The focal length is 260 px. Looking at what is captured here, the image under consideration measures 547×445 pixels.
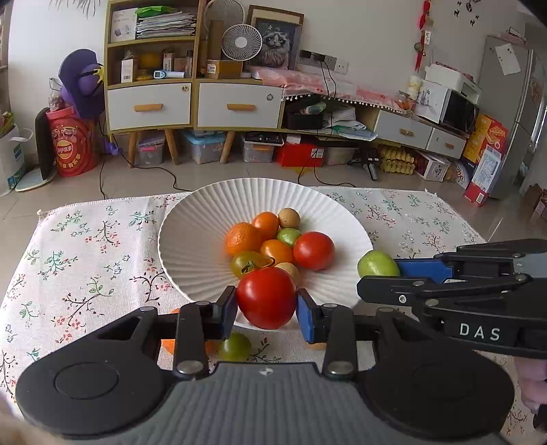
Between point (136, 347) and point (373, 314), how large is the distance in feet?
0.728

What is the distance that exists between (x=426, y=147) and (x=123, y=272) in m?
1.706

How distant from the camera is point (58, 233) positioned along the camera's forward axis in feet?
0.825

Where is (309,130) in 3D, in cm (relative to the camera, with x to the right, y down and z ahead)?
(20.1, -48.2, 110.4)

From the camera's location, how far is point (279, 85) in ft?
3.101

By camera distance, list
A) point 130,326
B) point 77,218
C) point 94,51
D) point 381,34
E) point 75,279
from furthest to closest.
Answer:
point 381,34 > point 94,51 > point 77,218 > point 75,279 > point 130,326

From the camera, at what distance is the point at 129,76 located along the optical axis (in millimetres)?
764

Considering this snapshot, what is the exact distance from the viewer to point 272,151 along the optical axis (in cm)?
117.9

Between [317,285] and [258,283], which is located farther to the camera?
[317,285]

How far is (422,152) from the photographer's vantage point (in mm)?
1403

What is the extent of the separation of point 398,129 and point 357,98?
0.334 metres

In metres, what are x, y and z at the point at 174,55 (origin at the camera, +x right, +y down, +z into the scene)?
(-0.404, -0.785, 0.867)

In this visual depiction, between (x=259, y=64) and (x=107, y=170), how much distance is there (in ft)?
2.912

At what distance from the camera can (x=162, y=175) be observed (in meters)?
1.009

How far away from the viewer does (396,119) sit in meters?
1.149

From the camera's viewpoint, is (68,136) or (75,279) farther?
(68,136)

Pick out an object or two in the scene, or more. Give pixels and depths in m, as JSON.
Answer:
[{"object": "flowered tablecloth", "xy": [85, 246], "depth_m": 0.244}, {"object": "red tomato", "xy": [267, 297], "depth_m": 0.139}, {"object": "white ribbed bowl", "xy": [191, 236], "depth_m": 0.244}, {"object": "small green tomato", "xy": [235, 346], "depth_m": 0.170}]

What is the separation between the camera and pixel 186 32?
702mm
